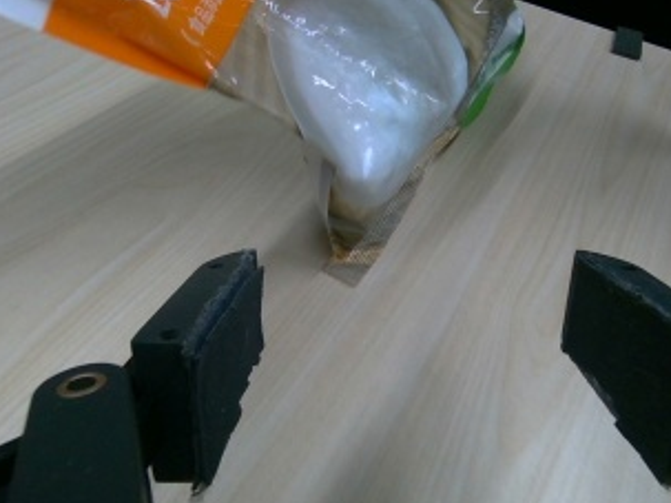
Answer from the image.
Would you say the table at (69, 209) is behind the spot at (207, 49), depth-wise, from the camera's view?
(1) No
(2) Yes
(2)
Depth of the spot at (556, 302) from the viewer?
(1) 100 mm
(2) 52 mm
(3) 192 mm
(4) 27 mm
(3)
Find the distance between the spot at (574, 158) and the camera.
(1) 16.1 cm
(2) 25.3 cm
(2)
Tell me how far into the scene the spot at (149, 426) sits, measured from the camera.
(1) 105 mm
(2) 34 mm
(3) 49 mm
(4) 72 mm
(4)
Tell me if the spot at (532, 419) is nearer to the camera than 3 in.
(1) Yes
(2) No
(2)
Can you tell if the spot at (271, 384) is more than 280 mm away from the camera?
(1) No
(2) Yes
(1)
